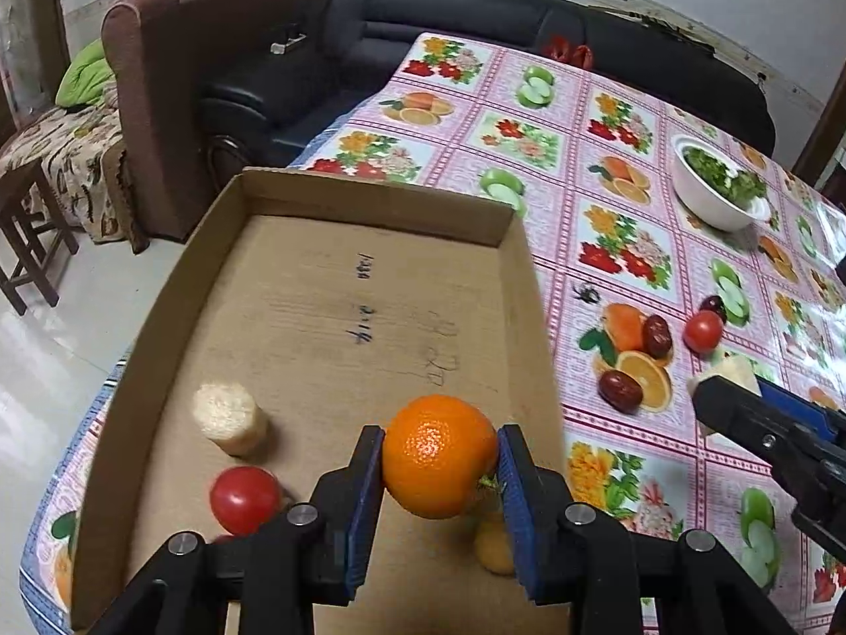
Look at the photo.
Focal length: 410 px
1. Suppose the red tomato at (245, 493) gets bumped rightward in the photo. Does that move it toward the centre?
Yes.
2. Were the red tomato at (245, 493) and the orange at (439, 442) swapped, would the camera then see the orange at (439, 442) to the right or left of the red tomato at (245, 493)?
Left.
